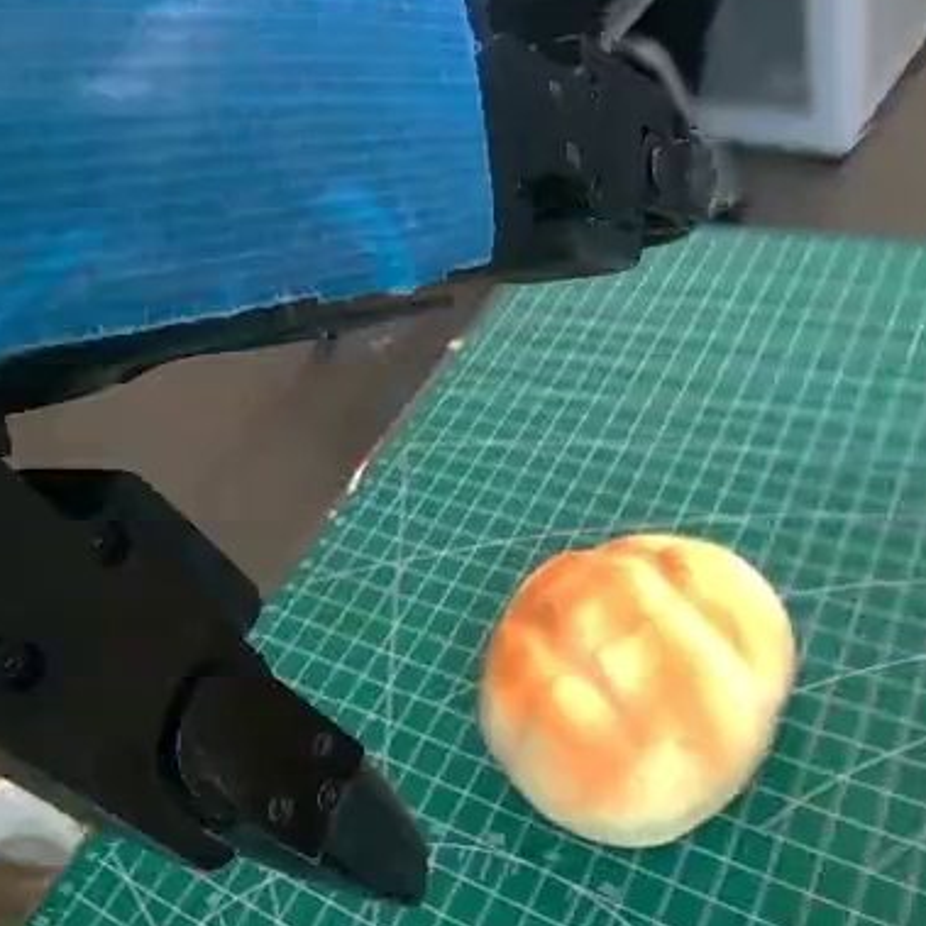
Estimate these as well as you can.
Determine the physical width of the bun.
6.8 cm
